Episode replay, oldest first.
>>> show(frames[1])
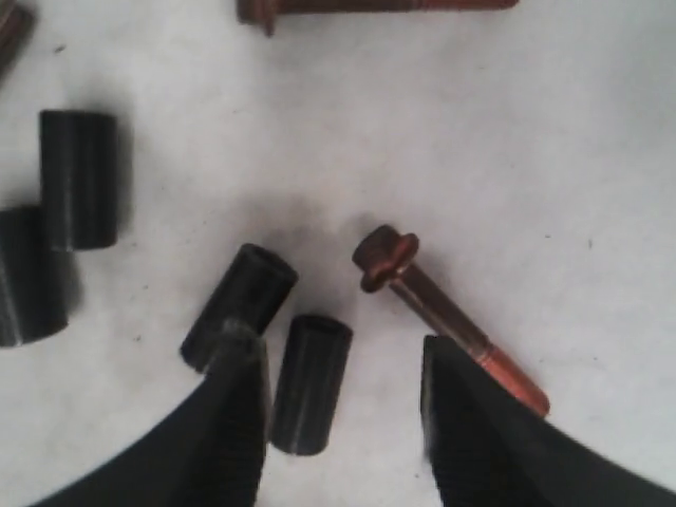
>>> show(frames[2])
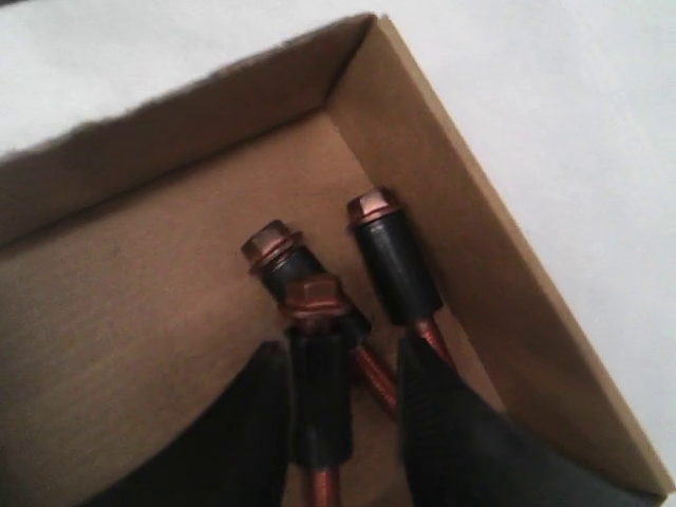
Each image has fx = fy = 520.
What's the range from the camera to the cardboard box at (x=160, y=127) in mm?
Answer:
About 128 millimeters.
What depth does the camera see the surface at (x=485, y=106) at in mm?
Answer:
About 204 millimeters.
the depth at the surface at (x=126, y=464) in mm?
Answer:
About 143 millimeters.
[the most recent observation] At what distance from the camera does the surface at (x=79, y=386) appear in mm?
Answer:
About 143 millimeters.
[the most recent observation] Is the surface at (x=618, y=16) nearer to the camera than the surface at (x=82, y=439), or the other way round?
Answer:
The surface at (x=82, y=439).
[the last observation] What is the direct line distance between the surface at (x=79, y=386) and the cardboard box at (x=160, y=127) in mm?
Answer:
About 74 millimeters.
